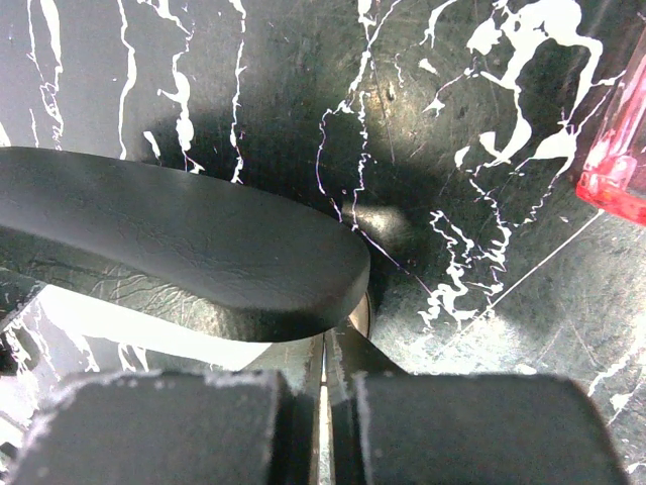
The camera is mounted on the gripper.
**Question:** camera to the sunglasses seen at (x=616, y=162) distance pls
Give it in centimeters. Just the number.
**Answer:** 7.6

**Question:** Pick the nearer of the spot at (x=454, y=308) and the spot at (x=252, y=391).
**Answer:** spot at (x=252, y=391)

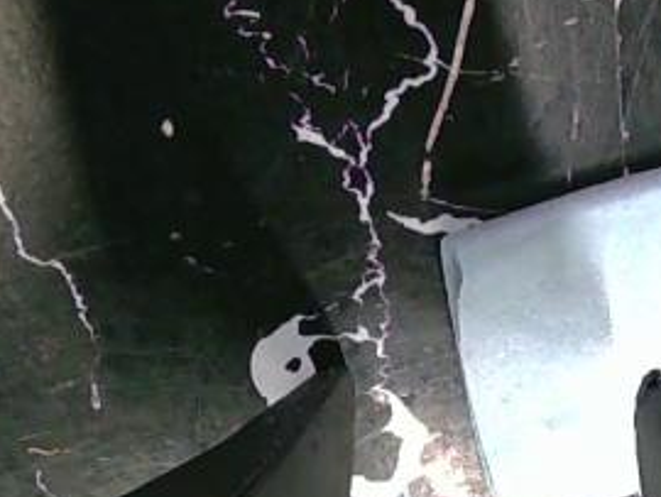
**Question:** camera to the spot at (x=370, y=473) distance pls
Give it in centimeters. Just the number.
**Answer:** 16.3

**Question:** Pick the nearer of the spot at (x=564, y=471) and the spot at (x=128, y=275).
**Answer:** spot at (x=128, y=275)

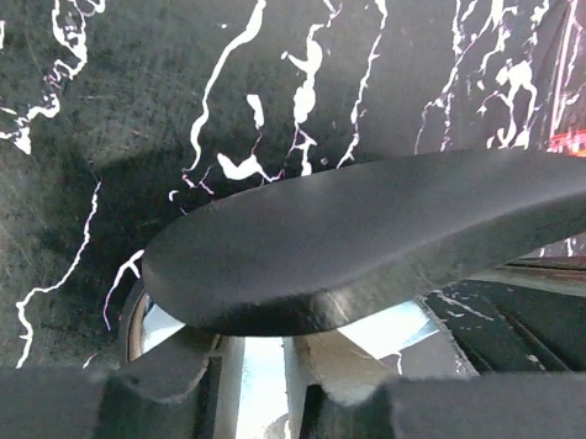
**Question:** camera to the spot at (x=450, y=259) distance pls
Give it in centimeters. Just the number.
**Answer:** 10.2

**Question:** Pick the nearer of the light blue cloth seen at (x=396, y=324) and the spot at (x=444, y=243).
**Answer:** spot at (x=444, y=243)

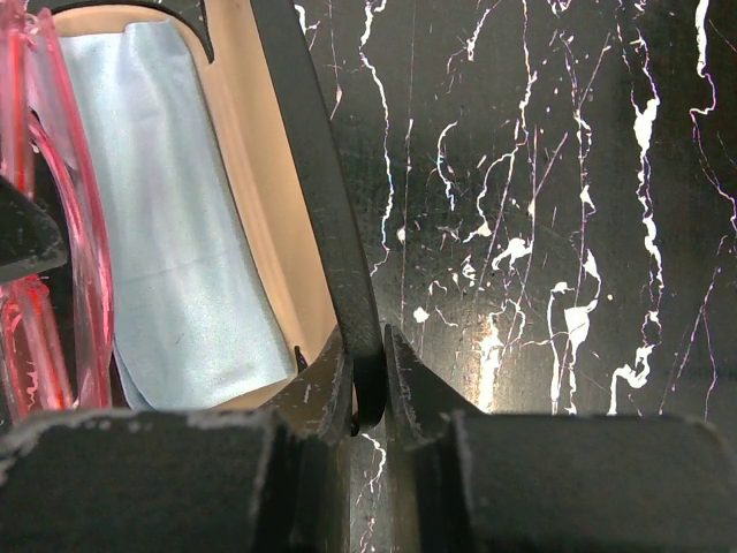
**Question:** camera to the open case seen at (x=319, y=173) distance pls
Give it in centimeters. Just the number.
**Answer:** 11.3

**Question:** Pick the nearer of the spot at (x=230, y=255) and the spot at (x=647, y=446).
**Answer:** spot at (x=647, y=446)

